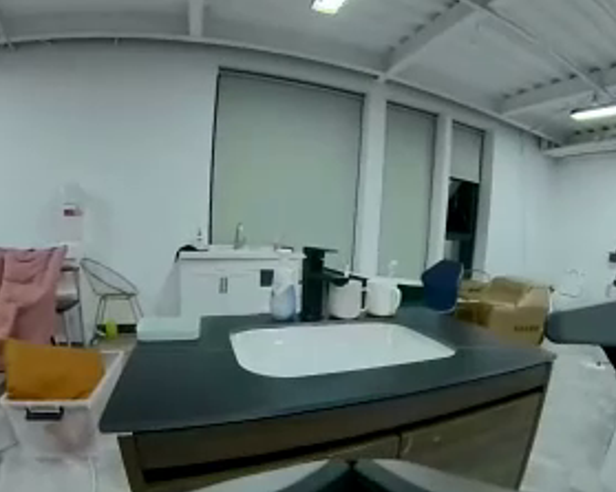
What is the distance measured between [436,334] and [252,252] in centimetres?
219.3

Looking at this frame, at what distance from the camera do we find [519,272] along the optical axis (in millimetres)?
4308

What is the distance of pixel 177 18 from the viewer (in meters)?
2.781

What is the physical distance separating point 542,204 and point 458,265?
3050mm

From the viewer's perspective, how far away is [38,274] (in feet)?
6.360

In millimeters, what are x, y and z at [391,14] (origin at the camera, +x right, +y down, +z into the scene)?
(674, -2062, 2645)

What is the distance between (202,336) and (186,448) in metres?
0.319

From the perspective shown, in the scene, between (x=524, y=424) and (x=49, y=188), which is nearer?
(x=524, y=424)

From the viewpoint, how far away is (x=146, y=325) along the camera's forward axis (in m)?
0.629

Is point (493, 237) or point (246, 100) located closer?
point (246, 100)

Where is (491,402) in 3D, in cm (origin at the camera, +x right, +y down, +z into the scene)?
(34.2, 28.8, 51.9)

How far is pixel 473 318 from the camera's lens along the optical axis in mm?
2690

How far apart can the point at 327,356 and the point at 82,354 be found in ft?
5.144

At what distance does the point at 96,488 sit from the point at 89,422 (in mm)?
273

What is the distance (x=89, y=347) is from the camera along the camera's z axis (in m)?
2.499

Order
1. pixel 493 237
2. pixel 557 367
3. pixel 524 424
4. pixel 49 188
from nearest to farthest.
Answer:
pixel 524 424
pixel 557 367
pixel 49 188
pixel 493 237

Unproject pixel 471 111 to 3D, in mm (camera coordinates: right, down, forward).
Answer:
(2085, -1840, 4011)

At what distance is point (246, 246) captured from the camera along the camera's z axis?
3367 mm

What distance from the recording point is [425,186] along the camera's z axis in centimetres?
400.1

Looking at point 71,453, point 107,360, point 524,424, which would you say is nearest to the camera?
point 524,424

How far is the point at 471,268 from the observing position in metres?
4.329

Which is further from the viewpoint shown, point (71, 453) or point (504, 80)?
point (504, 80)

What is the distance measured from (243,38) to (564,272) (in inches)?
202.03
